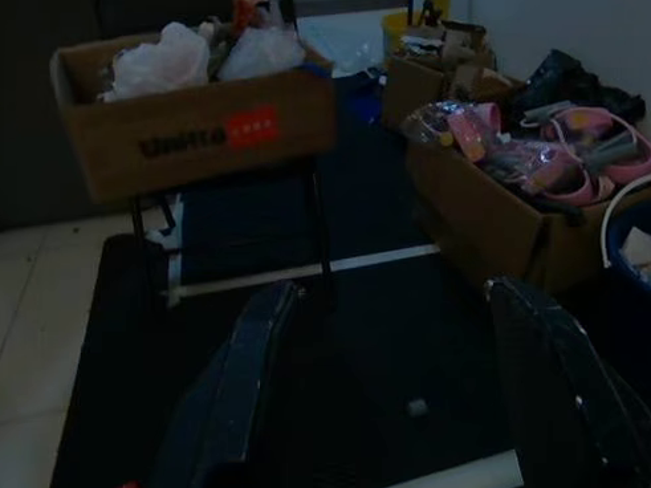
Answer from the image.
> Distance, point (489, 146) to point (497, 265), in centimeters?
approximately 25.0 centimeters
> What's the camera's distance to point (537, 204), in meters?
approximately 0.986 meters
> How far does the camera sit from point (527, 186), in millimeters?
approximately 997 millimeters
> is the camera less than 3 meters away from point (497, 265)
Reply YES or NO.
YES
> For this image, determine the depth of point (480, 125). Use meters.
approximately 1.143 meters
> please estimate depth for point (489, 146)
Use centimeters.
approximately 111.3 centimeters
